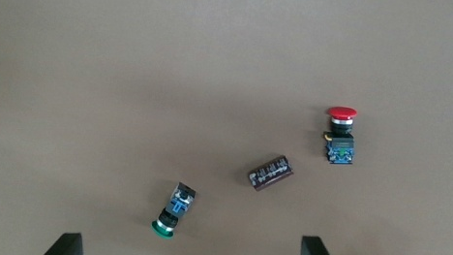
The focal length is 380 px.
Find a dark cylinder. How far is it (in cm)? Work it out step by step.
Location: (268, 173)
Endpoints: (250, 182), (288, 163)
Span in pixels = √((288 - 250)² + (182 - 163)²) = 42 px
Physical span ≈ 6.2 cm
Depth = focal length · physical span / span in pixels = 380 · 6.2 / 42 = 56.1 cm
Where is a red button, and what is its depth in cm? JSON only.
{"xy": [341, 130], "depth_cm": 53.1}
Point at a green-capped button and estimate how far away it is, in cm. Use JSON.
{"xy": [170, 209], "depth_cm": 55.5}
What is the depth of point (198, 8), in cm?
52.9
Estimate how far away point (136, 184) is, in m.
0.586
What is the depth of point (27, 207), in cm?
60.2
